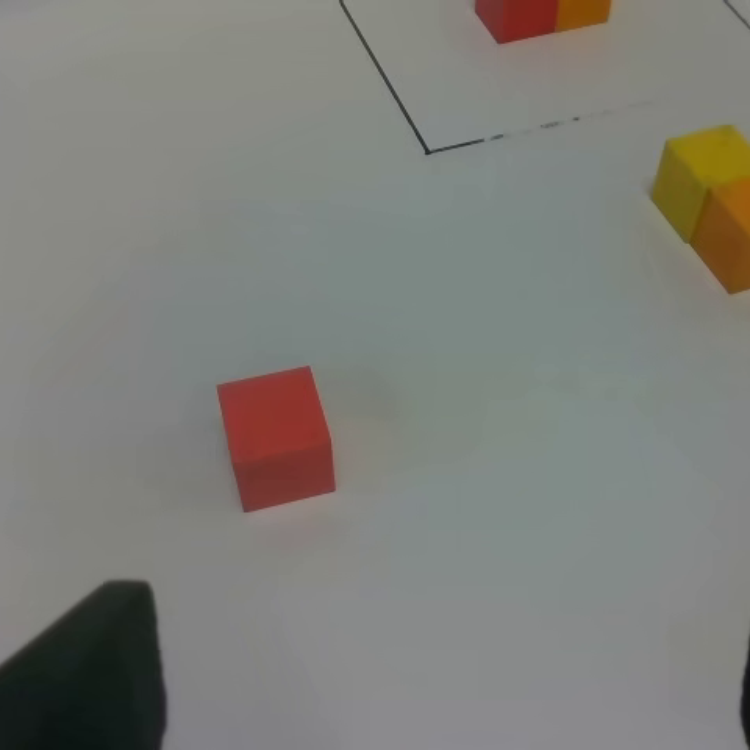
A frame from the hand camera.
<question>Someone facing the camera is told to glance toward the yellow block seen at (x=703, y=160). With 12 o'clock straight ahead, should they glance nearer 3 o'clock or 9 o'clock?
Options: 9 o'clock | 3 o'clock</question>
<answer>9 o'clock</answer>
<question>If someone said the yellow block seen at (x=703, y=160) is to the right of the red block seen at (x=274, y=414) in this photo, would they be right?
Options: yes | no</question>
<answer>yes</answer>
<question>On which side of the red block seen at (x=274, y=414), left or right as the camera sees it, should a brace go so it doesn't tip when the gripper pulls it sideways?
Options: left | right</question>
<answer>right</answer>
